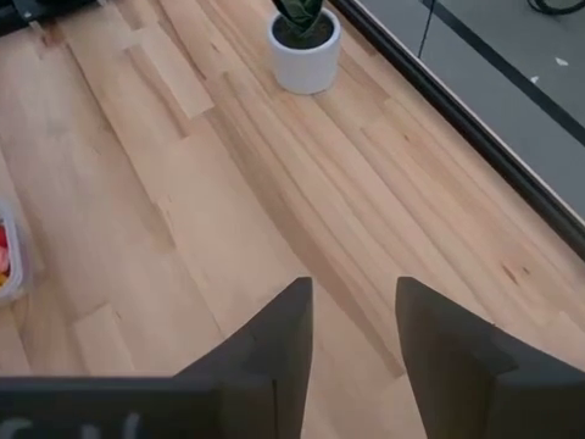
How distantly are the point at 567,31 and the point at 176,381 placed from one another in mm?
2419

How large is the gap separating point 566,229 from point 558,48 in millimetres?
1820

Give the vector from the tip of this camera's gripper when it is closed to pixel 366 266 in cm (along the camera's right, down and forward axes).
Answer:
(6.7, 3.5, 34.4)

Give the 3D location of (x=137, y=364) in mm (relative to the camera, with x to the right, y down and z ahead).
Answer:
(-159, 149, 418)

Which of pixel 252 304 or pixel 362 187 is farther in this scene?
pixel 362 187

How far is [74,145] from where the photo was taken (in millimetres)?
549

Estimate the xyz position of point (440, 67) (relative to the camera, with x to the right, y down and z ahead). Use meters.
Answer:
(0.682, -0.697, 1.768)

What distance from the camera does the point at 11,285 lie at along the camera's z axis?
1.367ft

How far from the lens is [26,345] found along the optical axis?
0.434 meters

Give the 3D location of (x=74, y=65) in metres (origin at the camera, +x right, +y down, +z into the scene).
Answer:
(-0.323, -0.230, 0.613)

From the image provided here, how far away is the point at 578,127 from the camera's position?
5.194ft

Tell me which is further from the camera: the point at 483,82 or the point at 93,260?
the point at 483,82

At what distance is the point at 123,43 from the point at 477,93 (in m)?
1.541

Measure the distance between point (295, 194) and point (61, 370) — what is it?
0.313 meters

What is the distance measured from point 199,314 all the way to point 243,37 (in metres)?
0.427

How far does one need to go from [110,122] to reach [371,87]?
1.207ft

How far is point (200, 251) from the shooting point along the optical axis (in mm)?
471

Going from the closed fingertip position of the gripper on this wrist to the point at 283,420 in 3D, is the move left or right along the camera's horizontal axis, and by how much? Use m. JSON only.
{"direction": "left", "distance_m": 0.020}

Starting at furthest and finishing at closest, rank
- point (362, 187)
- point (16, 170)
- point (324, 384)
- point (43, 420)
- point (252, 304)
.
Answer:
point (16, 170)
point (362, 187)
point (252, 304)
point (324, 384)
point (43, 420)

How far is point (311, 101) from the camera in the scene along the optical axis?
559 millimetres

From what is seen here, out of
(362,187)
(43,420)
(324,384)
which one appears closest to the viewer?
(43,420)

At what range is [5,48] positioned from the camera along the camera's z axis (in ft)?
2.085

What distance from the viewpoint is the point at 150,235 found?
483 mm

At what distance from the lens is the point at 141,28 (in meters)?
0.640

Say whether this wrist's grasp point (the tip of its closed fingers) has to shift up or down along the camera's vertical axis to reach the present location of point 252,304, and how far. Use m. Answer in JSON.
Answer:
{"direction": "down", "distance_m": 0.074}

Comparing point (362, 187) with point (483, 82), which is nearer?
point (362, 187)

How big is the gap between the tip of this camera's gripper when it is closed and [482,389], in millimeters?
50
